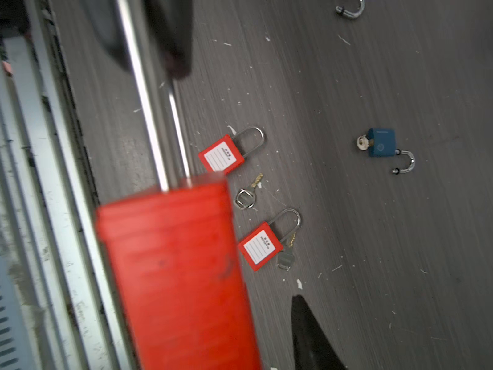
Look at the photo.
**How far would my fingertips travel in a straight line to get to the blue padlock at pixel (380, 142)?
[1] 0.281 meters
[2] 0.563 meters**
[1] 0.281 meters

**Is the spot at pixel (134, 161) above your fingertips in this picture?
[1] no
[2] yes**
[2] yes

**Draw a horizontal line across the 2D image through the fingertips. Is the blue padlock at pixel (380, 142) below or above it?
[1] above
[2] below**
[1] above

